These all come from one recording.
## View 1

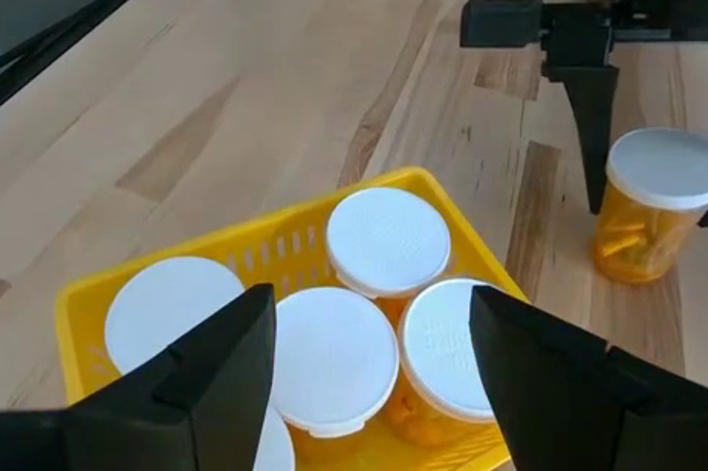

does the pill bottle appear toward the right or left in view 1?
right

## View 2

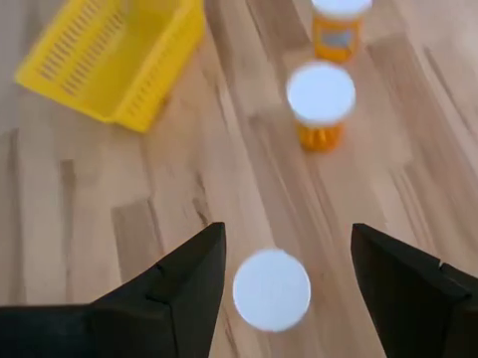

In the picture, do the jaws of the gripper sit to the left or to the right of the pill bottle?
left

